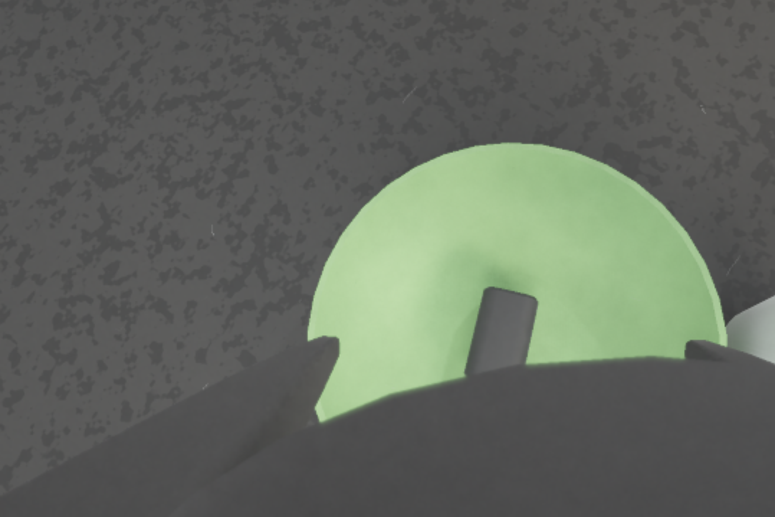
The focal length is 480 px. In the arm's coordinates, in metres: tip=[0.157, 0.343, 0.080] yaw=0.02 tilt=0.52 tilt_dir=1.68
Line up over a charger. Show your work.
Charger: pixel (501, 330)
Going straight down, the gripper lands at: (504, 361)
Gap right in the image ≈ -0.002 m
Gap up in the image ≈ 0.015 m
Image right, in the arm's axes = (cos(yaw), sin(yaw)) = (cos(0.02), sin(0.02)) = (1.000, 0.020)
Image up, in the arm's axes = (-sin(yaw), cos(yaw)) = (-0.020, 1.000)
Move = gap right * image right + gap up * image up = -0.002 * (1.000, 0.020) + 0.015 * (-0.020, 1.000) = (-0.002, 0.015) m
New position = tip + move = (0.157, 0.343) + (-0.002, 0.015) = (0.155, 0.358) m
Length of the move = sqrt((-0.002)^2 + 0.015^2) = 0.015 m
Lined up to begin with (within 0.02 m)? 0.015 < 0.02, so yes
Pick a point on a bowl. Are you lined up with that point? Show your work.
Bowl: pixel (512, 239)
Going straight down, the gripper lands at: (504, 361)
Gap right in the image ≈ 0.005 m
Gap up in the image ≈ 0.066 m
Image right, in the arm's axes = (cos(yaw), sin(yaw)) = (cos(0.02), sin(0.02)) = (1.000, 0.020)
Image up, in the arm's axes = (-sin(yaw), cos(yaw)) = (-0.020, 1.000)
Move = gap right * image right + gap up * image up = 0.005 * (1.000, 0.020) + 0.066 * (-0.020, 1.000) = (0.004, 0.066) m
New position = tip + move = (0.157, 0.343) + (0.004, 0.066) = (0.161, 0.409) m
Length of the move = sqrt(0.004^2 + 0.066^2) = 0.066 m
Lined up (within 0.02 m)? 0.066 >= 0.02, so no
